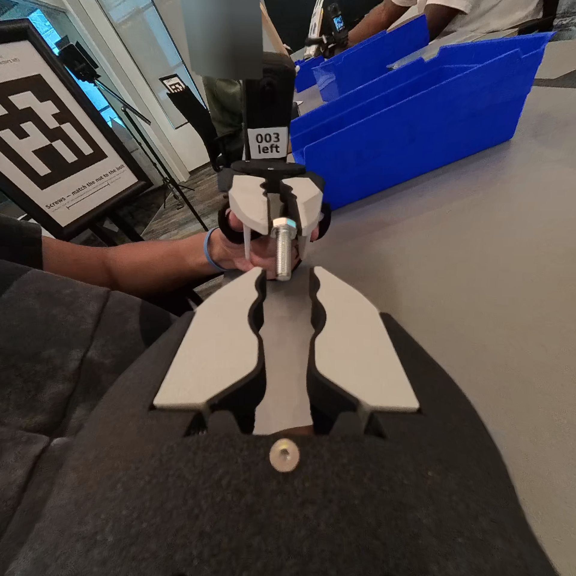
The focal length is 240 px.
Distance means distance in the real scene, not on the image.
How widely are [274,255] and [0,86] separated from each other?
587 mm

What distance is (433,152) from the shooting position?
329mm

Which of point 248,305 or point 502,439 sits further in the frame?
point 502,439

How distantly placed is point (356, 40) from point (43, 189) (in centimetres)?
127.5

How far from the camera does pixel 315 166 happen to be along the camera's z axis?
1.057 ft

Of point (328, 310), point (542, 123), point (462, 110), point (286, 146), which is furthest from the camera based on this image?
point (542, 123)

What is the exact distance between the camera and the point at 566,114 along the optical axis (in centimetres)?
32.4

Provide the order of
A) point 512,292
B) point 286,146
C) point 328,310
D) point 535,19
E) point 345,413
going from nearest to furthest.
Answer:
1. point 345,413
2. point 328,310
3. point 512,292
4. point 286,146
5. point 535,19

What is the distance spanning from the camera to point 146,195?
409.8 cm

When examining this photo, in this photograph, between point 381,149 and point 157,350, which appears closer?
point 157,350

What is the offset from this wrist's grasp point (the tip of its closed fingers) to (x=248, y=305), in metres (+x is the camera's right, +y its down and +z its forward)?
(-0.015, 0.017, -0.047)

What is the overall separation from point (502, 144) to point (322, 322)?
16.74 inches

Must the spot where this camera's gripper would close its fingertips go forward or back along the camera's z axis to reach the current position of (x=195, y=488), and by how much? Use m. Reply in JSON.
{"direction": "back", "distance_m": 0.099}

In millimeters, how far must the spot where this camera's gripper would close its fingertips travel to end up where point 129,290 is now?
359

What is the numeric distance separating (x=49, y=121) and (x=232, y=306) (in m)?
0.65

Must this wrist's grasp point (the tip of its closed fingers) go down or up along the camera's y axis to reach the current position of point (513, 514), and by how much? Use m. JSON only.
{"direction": "down", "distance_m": 0.052}

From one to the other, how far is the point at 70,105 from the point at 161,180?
14.500 feet

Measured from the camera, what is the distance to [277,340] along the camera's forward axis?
0.24 metres

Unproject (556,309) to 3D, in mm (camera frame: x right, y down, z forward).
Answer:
(189, 15, 170)

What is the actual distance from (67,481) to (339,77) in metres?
0.96

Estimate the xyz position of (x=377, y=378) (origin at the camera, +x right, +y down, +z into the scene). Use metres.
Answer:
(0.026, 0.026, 0.069)

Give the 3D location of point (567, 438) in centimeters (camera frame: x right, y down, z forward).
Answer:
(14.7, 7.9, 12.7)

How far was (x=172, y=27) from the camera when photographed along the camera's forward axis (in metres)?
3.60

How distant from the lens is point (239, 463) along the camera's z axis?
0.157 ft

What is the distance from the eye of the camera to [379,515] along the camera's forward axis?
0.04 m

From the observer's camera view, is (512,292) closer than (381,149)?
Yes

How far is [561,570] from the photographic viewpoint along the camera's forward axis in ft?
0.33
